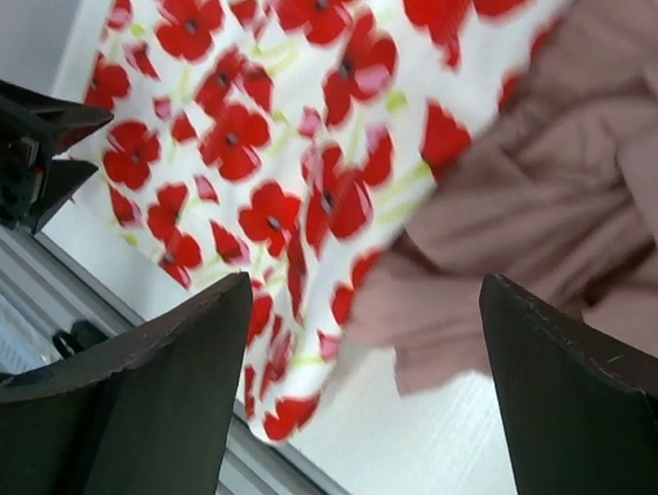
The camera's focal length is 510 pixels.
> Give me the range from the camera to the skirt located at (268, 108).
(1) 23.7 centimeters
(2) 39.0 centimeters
(2)
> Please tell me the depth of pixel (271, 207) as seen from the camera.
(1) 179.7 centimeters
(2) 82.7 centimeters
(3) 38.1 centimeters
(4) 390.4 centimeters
(3)
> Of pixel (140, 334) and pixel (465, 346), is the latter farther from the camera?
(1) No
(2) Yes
(2)
